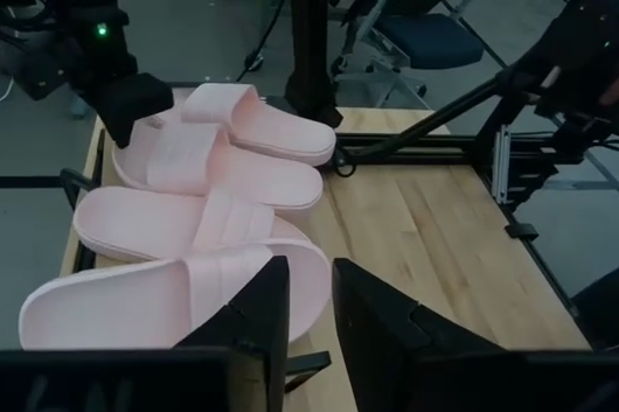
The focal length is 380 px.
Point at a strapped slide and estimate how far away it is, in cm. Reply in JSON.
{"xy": [268, 130], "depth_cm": 50.6}
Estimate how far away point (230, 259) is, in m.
0.334
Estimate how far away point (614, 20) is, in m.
0.523
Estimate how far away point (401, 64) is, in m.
2.082
